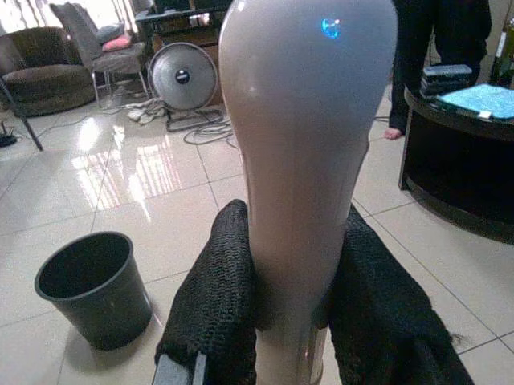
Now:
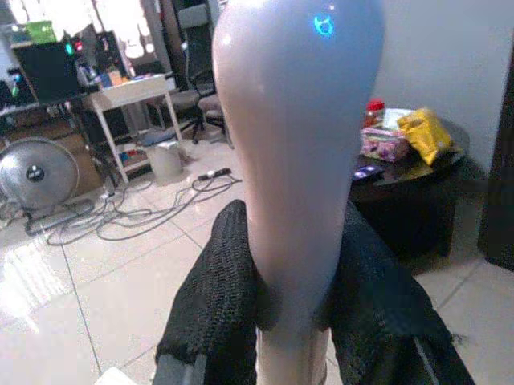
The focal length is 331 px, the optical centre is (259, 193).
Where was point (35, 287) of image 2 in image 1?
[177, 173]
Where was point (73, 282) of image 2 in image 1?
[208, 176]
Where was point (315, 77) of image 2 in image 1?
moved
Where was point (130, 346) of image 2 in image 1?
hidden
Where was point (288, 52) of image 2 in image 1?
moved
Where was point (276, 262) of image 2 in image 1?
on the gripper
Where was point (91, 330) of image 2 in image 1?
hidden
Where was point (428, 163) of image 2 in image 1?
out of view
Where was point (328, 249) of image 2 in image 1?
on the gripper
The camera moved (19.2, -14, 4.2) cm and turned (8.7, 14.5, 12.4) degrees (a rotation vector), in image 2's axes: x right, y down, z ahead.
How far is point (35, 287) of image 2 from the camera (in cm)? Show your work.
Match in image 1: (177, 173)
Lens distortion: small
Corrected for the turn = (177, 173) rotated by (-8.7, -14.5, -12.4) degrees = (83, 254)
Disparity in x = 83 - 35 = 48 px
Pixels from centre = 83 - 259 = -176 px
Depth = (focal length · move right - pixels from centre · move ahead) / disparity = (331 · 19.2 - (-176) · 4.2) / 48 = (6355.2 - (-739.2)) / 48 = 7094.4 / 48 = 147.8 cm
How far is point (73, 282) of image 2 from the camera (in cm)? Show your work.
Match in image 1: (208, 176)
Lens distortion: small
Corrected for the turn = (208, 176) rotated by (-8.7, -14.5, -12.4) degrees = (120, 249)
Disparity in x = 120 - 73 = 47 px
Pixels from centre = 120 - 259 = -139 px
Depth = (focal length · move right - pixels from centre · move ahead) / disparity = (331 · 19.2 - (-139) · 4.2) / 47 = (6355.2 - (-583.8)) / 47 = 6939 / 47 = 147.6 cm
